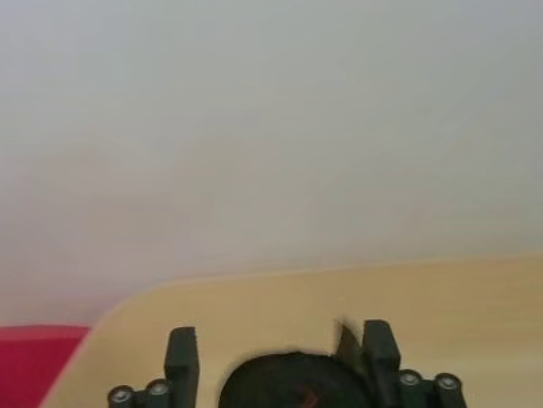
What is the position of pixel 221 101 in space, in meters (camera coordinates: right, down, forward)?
(-0.032, -0.065, 0.340)

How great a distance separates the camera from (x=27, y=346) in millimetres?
350

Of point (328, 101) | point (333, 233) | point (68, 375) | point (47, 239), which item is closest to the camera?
point (68, 375)

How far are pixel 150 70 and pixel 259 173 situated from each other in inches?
3.80

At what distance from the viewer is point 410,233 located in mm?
368

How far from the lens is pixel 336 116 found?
33.2 centimetres

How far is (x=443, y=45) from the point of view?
0.307m

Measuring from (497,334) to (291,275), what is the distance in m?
0.141

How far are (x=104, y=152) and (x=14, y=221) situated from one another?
0.105 metres

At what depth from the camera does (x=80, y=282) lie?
43.3cm

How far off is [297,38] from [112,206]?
0.187m

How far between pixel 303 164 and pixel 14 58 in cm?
20.3

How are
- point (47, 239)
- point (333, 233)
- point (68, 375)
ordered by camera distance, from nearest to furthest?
1. point (68, 375)
2. point (333, 233)
3. point (47, 239)

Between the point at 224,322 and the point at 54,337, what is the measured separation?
114 millimetres

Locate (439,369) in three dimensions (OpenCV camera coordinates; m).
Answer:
(0.112, 0.110, 0.348)

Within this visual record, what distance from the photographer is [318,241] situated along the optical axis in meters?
0.386

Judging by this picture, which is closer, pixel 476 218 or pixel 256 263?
pixel 476 218

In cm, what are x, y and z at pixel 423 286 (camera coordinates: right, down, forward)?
(9.7, 5.3, 33.8)

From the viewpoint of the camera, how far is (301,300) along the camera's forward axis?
1.162ft

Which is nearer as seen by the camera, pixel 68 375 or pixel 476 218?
pixel 68 375

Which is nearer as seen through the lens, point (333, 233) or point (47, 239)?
point (333, 233)

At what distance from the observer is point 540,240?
359mm

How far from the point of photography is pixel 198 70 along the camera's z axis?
13.05 inches
